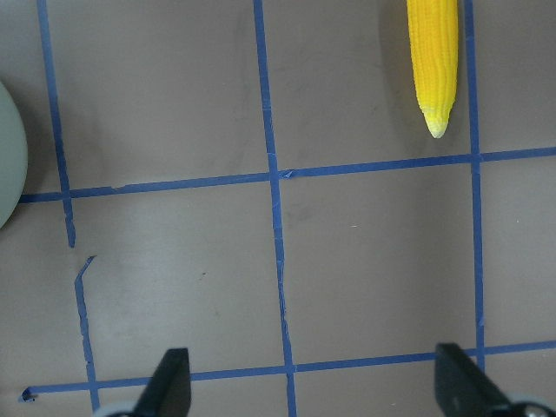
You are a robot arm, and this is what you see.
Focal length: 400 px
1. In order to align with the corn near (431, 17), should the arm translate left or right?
The lateral correction needed for the corn is to the right.
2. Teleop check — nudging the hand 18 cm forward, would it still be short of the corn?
Yes.
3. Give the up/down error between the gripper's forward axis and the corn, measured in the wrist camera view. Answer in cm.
On the wrist cam picture, the corn is away from where the fingers aim, vertically, by 22.7 cm up.
